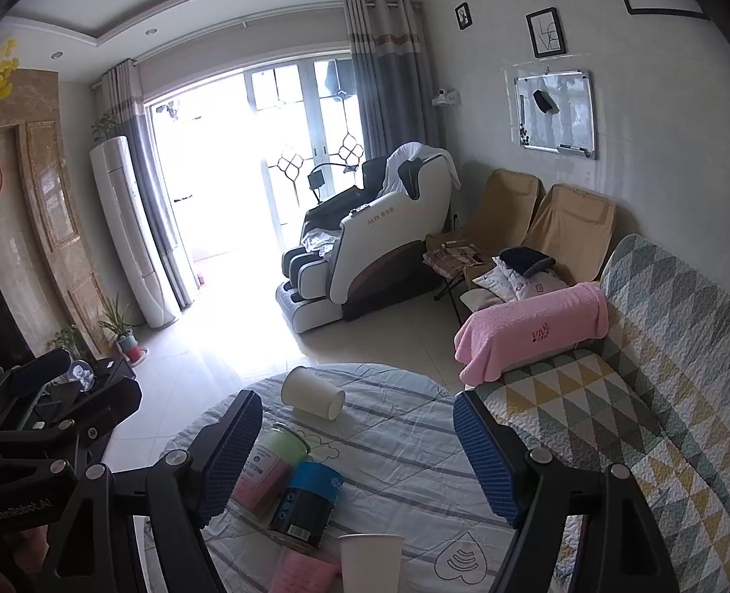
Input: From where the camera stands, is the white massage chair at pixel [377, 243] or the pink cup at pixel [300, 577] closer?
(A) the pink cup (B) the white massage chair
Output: A
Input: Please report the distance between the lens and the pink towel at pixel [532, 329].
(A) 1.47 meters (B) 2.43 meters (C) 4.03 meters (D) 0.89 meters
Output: D
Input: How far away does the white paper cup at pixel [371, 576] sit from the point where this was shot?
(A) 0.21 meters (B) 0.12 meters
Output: A
